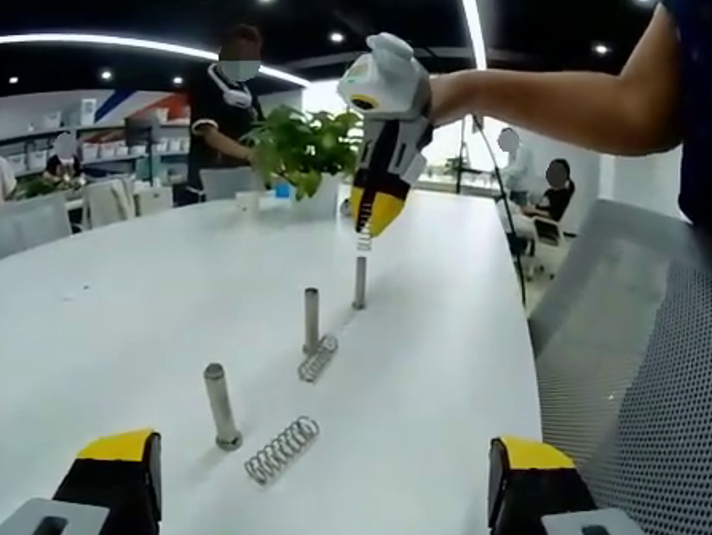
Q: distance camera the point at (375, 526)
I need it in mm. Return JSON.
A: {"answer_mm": 133}
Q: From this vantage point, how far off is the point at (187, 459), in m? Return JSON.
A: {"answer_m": 0.16}
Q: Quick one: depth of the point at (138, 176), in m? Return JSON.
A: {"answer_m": 3.36}
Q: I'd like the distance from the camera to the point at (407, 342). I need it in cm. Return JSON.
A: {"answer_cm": 31}
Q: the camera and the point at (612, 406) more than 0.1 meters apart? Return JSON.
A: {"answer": true}
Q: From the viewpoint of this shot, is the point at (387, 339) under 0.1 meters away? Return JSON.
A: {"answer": false}
